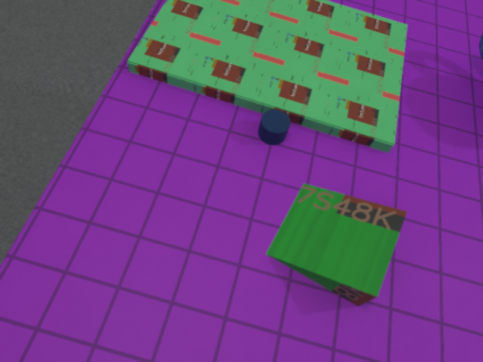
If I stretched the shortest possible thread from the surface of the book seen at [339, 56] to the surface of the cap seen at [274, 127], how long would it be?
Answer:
~0.5 centimeters
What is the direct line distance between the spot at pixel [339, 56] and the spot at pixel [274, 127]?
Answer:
~10.2 centimeters
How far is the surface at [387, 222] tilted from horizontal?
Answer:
~23 degrees
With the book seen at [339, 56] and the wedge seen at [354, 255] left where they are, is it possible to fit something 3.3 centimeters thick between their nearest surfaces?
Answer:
Yes
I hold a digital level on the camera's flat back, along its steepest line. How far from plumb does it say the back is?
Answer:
~60 degrees
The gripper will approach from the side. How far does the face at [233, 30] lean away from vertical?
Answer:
~90 degrees
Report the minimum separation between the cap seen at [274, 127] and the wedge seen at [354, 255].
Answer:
~3.5 centimeters
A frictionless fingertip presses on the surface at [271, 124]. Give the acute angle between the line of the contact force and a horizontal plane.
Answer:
~89 degrees
